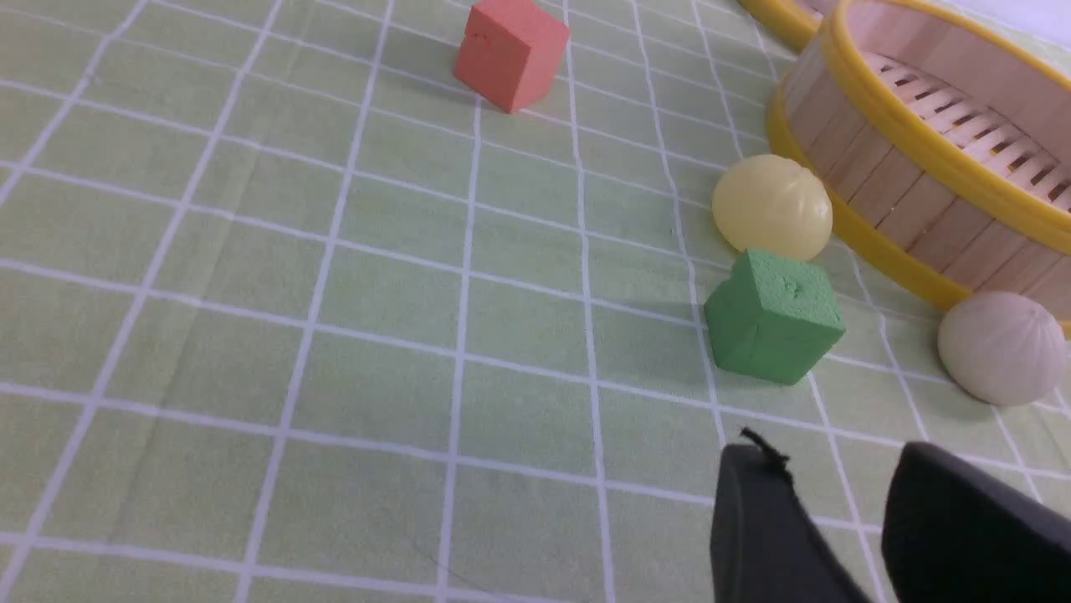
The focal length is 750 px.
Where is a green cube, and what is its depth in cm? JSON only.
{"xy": [775, 316], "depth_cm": 26.0}
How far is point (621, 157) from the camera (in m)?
0.35
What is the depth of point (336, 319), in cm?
23.2
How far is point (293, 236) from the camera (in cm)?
24.8
